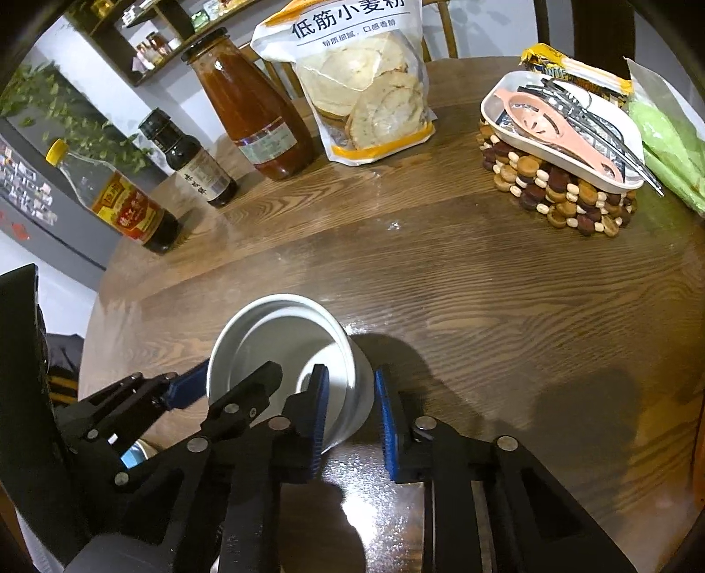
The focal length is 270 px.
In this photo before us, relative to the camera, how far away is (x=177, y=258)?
1.004ft

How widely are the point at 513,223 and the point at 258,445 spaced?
20.5 cm

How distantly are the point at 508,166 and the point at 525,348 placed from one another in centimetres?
14.2

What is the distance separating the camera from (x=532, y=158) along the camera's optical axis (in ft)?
0.49

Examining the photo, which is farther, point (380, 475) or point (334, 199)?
point (334, 199)

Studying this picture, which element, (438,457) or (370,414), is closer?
(438,457)

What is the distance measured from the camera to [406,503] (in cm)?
12.7

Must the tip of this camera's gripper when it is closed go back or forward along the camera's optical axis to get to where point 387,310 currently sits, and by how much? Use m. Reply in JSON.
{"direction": "forward", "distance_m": 0.051}

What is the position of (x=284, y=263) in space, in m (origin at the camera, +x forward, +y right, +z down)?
(0.228, -0.056, -0.033)

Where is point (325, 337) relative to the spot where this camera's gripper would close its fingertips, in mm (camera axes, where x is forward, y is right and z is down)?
(38, -17, -14)

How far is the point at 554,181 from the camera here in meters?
0.14

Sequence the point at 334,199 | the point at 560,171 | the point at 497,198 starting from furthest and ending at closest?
1. the point at 334,199
2. the point at 497,198
3. the point at 560,171

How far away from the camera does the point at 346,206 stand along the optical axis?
0.23 metres

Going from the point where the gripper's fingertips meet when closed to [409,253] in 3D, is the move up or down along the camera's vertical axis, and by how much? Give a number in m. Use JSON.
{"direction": "up", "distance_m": 0.071}

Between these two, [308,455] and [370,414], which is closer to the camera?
[308,455]

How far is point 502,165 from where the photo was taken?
0.17m

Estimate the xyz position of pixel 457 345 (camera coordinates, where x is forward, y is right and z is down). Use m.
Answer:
(0.155, 0.065, 0.027)

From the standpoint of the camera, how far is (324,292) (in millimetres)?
202

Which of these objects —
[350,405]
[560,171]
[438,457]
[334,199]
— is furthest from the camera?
[334,199]

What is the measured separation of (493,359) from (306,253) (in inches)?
6.49

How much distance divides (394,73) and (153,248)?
372 millimetres

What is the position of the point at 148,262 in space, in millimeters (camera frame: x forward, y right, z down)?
(345, -324, -62)

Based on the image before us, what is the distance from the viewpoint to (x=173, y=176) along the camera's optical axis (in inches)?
18.34

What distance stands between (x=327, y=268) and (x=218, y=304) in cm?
11.7

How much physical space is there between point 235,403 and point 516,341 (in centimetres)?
15.7

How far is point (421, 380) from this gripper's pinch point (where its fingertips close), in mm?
50

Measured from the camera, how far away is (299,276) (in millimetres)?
217
